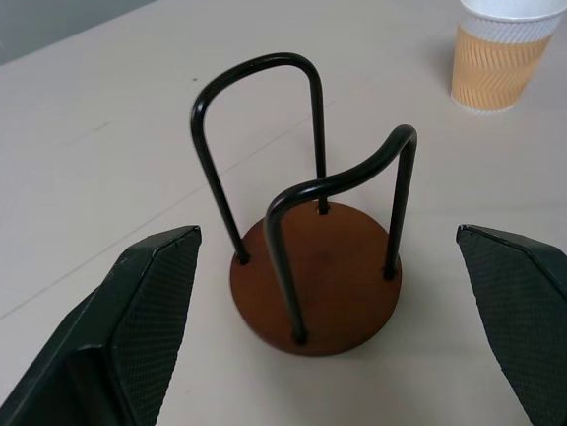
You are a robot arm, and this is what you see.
**Question:** I'd like the distance from the camera to the spot at (130, 409).
**Answer:** Around 6.5 cm.

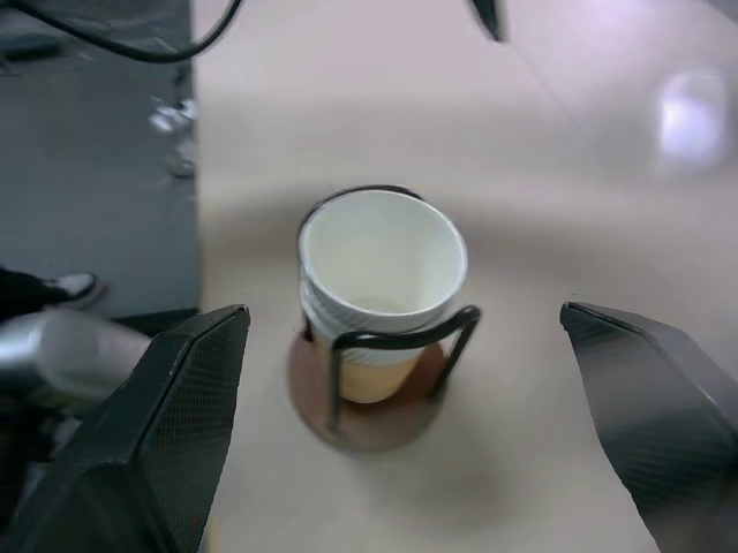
**Question:** I'd like the distance from the camera to the spot at (534, 467).
**Answer:** Around 26.5 cm.

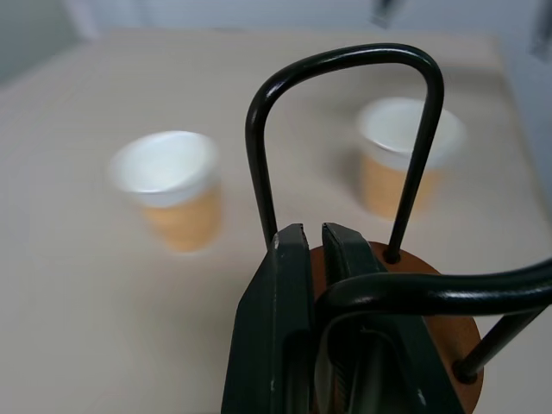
**Question:** I'd like the distance from the camera to the spot at (545, 192).
**Answer:** Around 30.7 cm.

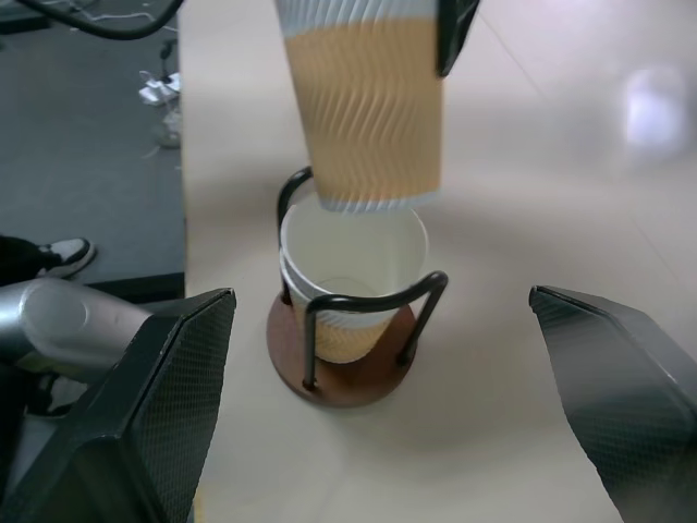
**Question:** I'd like the distance from the camera to the spot at (591, 303).
**Answer:** Around 8.2 cm.

